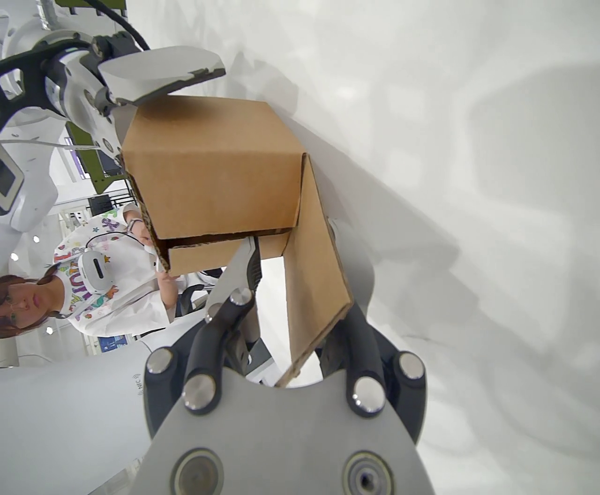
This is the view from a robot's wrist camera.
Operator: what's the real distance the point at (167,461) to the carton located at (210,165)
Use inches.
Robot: I get 3.9 inches.
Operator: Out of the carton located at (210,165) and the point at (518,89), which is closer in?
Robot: The point at (518,89) is nearer.
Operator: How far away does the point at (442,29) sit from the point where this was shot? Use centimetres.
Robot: Roughly 6.9 centimetres from the viewpoint.
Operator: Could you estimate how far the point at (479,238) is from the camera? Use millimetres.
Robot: Somewhere near 83 millimetres.
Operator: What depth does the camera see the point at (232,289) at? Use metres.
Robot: It's about 0.093 metres away.
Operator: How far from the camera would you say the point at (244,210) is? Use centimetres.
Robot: It's roughly 11.8 centimetres from the lens.
